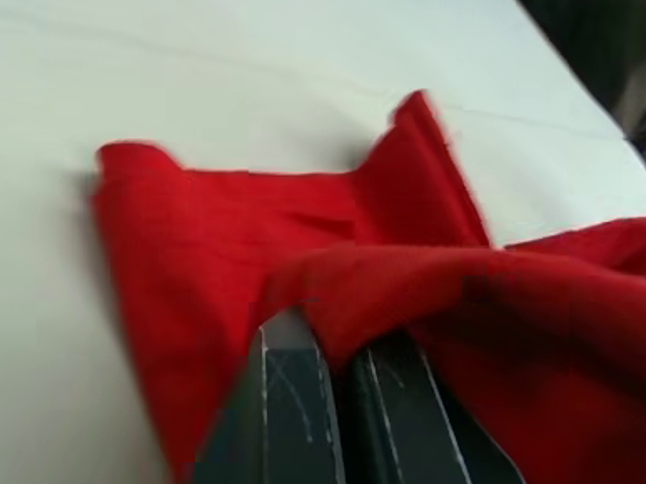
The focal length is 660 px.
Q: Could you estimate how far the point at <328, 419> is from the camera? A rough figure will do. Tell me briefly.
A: The depth is 6 centimetres.
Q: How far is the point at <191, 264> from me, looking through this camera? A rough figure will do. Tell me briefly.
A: Roughly 15 centimetres from the viewpoint.
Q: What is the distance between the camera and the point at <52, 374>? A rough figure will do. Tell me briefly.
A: Estimated at 13 centimetres.
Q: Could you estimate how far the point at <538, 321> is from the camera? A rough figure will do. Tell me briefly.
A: Roughly 7 centimetres.
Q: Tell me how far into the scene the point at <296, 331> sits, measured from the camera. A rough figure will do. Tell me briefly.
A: 8 centimetres.
